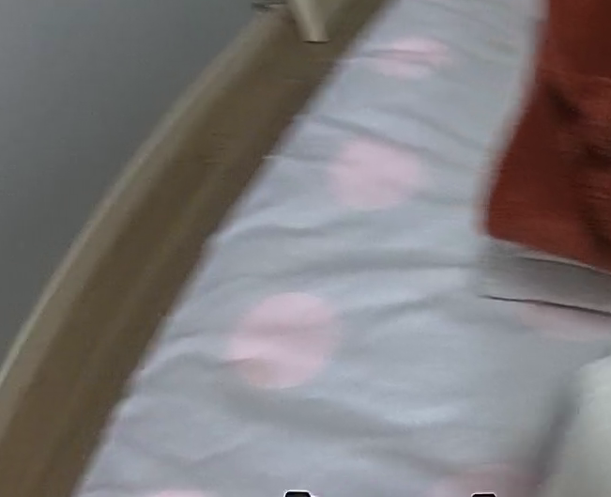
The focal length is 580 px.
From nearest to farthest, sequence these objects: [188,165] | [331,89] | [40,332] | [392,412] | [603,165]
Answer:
[603,165]
[392,412]
[331,89]
[40,332]
[188,165]

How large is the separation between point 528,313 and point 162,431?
24.5cm

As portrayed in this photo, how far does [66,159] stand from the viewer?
3.493 ft

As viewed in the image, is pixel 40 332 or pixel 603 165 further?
pixel 40 332

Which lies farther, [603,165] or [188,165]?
[188,165]

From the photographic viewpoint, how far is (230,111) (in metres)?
1.341

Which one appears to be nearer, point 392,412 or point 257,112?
point 392,412

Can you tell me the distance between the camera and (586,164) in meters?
0.232

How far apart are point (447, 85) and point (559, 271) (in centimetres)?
21.1

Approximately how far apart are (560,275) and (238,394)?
21.4 centimetres

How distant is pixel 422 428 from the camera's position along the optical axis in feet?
1.001

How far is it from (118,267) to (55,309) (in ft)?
0.515

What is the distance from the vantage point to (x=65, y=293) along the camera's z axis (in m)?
1.122

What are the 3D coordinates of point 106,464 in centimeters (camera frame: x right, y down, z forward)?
(-14.0, 14.1, 36.3)

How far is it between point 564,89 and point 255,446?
0.852ft

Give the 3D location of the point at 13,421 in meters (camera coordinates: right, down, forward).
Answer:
(-0.606, 0.319, 1.041)

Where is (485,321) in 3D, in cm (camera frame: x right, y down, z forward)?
(10.7, 4.2, 33.2)

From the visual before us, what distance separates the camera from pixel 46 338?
3.610ft

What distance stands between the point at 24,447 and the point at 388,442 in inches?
37.56

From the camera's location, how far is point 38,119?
38.74 inches

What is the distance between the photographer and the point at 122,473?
1.159 ft

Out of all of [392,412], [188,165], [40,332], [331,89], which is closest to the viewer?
[392,412]

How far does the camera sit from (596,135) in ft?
0.725
